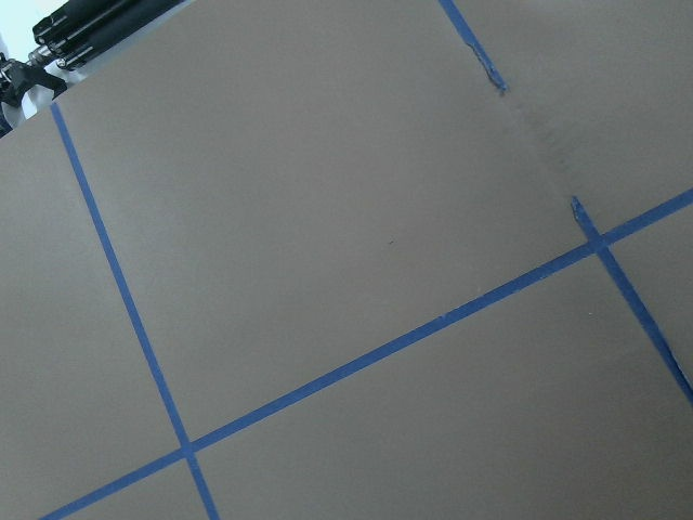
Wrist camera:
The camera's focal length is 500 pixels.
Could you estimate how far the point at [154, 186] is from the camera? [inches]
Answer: About 19.9in
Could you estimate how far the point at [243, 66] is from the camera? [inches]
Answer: About 19.3in
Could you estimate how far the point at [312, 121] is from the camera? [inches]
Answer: About 18.4in
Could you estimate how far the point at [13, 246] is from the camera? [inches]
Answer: About 21.4in
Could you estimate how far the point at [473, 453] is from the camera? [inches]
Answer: About 15.9in
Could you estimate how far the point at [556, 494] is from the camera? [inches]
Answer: About 15.1in
